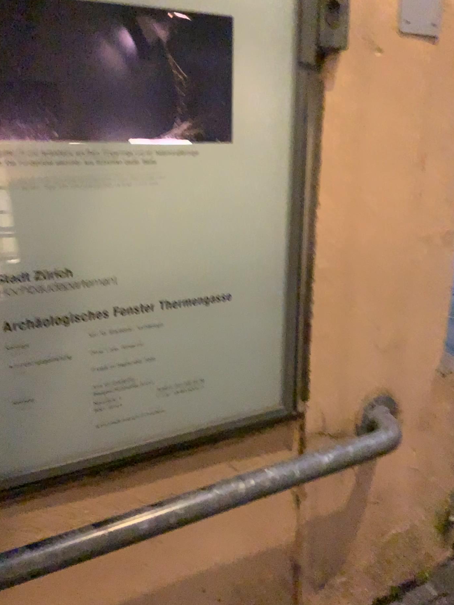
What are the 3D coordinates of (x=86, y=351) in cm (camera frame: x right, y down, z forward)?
(-19, 7, 70)

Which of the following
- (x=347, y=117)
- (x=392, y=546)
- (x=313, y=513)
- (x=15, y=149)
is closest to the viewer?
(x=15, y=149)

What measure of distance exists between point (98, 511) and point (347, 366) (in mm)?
470

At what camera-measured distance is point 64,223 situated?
65cm

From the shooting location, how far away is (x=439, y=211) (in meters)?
0.93

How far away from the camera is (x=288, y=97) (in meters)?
0.73

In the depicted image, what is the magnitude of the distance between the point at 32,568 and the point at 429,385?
77 centimetres

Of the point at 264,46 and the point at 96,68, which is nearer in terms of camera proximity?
the point at 264,46

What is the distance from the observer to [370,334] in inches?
36.6

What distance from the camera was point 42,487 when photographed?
727 mm

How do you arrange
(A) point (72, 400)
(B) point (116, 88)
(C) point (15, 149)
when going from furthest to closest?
(B) point (116, 88), (A) point (72, 400), (C) point (15, 149)

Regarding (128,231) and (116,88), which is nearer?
(128,231)

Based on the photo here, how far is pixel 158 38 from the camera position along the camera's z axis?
0.85m

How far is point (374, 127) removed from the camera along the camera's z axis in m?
0.81

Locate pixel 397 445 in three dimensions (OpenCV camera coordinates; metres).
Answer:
(0.33, 0.27, 1.01)

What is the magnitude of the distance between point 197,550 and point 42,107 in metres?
0.76

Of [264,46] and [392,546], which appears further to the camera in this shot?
[392,546]

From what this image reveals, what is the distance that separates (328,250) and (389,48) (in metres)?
0.31

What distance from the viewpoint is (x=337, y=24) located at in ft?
2.38

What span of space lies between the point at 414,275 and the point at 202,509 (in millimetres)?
541

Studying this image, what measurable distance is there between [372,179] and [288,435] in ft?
1.49

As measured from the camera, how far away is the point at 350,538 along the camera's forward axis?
106cm

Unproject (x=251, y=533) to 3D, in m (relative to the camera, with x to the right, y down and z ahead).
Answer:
(0.04, 0.41, 0.94)
